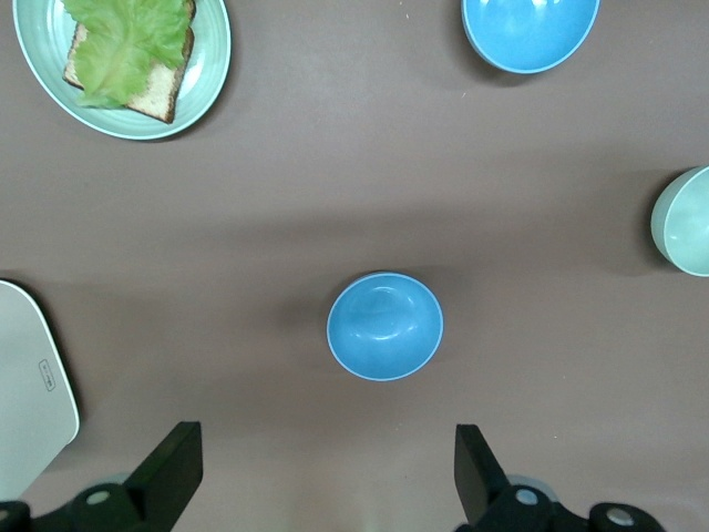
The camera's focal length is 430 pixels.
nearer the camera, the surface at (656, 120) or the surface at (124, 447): surface at (656, 120)
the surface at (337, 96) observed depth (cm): 47
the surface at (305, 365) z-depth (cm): 56
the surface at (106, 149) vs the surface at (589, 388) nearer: surface at (106, 149)
